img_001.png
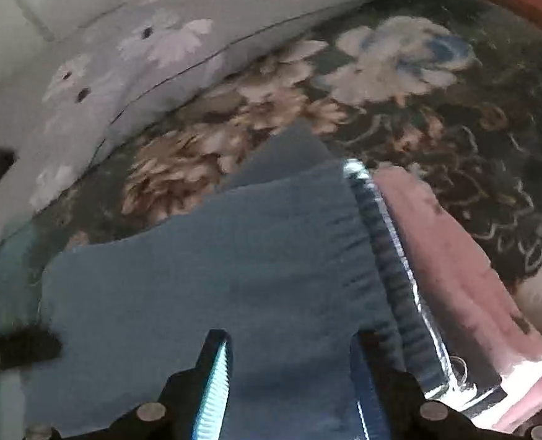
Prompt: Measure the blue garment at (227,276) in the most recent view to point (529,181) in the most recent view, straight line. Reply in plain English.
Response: It's about 26.9 cm.

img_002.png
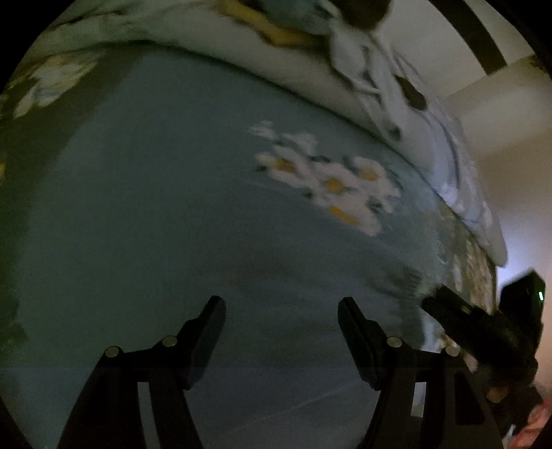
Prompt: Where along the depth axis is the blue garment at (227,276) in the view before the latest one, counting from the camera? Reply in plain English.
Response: Its depth is about 15.8 cm.

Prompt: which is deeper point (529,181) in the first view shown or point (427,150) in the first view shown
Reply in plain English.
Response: It's point (427,150) in the first view shown.

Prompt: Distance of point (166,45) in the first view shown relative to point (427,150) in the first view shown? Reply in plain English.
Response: Around 45.2 cm.

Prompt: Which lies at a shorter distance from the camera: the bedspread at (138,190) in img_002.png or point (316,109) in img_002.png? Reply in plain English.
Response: The closer one is the bedspread at (138,190) in img_002.png.

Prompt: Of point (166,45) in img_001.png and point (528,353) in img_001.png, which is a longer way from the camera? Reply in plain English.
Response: Point (166,45) in img_001.png is farther.

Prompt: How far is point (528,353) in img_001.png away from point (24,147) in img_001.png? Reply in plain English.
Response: That's roughly 85.1 cm.

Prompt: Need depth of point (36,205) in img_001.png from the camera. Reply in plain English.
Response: About 56.3 cm from the camera.

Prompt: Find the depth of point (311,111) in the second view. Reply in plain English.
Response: Approximately 24.4 cm.

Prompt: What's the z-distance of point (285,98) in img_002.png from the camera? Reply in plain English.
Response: About 23.0 cm from the camera.

